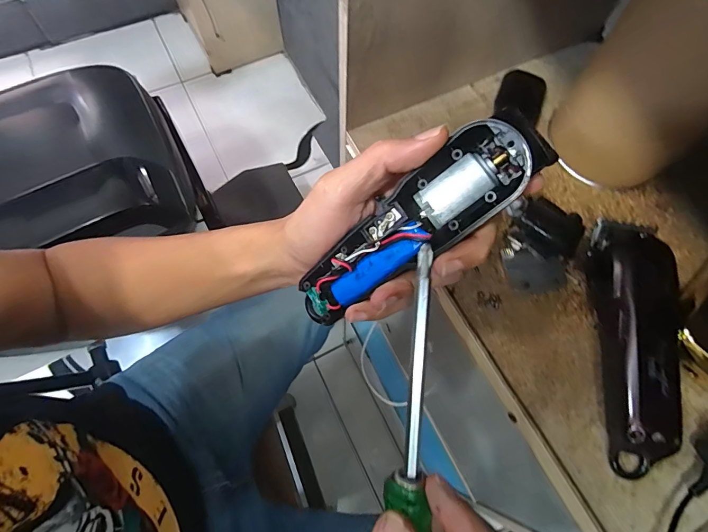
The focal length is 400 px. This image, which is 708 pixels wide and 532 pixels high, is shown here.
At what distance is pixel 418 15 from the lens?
29.7 centimetres

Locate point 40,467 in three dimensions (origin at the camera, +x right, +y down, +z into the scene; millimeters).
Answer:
(-197, 126, 253)

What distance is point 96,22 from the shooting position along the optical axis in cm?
158.0

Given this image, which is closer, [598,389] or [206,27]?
[598,389]

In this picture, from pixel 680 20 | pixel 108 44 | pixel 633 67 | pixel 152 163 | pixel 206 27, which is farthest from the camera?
pixel 108 44

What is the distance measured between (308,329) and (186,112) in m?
1.20

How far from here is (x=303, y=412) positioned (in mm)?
1118

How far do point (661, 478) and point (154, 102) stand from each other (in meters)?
0.99

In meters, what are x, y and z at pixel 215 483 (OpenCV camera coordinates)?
(-0.162, 0.254, 0.470)

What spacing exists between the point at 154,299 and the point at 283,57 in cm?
151.2

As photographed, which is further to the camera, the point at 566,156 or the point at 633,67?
the point at 566,156

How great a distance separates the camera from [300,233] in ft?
0.79

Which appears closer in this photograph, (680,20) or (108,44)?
(680,20)

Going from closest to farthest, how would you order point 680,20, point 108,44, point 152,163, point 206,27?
point 680,20 → point 152,163 → point 206,27 → point 108,44

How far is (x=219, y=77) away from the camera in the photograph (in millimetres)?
1560

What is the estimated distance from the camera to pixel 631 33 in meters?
0.27

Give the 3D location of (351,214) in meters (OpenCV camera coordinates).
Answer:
(-0.002, -0.029, 0.227)

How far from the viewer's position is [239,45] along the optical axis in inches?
58.99

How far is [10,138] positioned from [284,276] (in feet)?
2.52

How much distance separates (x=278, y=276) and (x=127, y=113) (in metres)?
0.76

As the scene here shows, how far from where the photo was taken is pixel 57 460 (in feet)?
0.89

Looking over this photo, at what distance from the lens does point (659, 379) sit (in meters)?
0.25

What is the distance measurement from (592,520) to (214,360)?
18.53 inches
